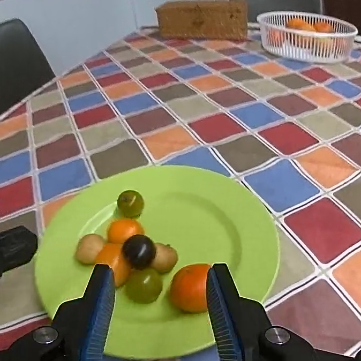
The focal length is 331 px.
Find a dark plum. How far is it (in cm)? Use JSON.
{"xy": [138, 250], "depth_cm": 25.1}
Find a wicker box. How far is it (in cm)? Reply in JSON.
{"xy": [201, 18], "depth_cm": 83.2}
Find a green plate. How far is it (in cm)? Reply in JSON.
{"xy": [208, 201], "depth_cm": 33.5}
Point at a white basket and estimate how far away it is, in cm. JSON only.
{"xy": [307, 33], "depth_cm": 61.0}
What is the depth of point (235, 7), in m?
0.786
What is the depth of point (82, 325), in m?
0.086
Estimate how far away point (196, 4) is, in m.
0.818
